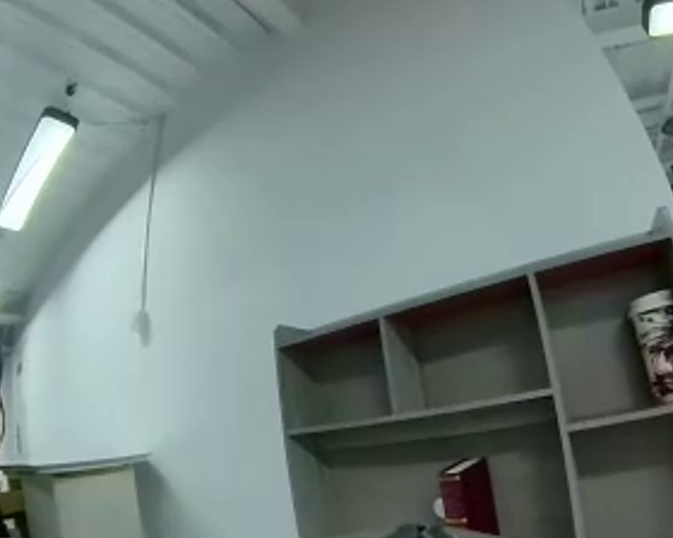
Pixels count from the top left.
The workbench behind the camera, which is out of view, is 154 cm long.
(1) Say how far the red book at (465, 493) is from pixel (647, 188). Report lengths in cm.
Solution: 71.7 cm
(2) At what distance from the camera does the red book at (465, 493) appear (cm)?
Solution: 50.6 cm
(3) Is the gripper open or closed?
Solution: Can't tell; no gripper is clearly visible.
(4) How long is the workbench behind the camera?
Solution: 154 cm
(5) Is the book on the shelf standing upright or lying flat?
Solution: The book is standing upright.
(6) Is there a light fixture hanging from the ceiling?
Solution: Yes, there is a light fixture hanging from the ceiling.
